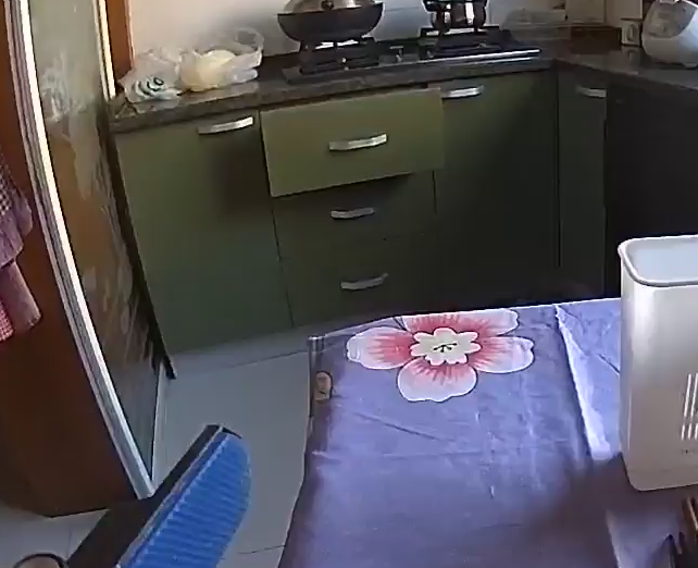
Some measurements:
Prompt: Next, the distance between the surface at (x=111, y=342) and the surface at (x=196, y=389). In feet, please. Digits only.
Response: 1.7

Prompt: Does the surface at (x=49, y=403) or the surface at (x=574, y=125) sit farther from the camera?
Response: surface at (x=574, y=125)

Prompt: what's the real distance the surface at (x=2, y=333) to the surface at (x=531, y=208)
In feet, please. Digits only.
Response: 5.0

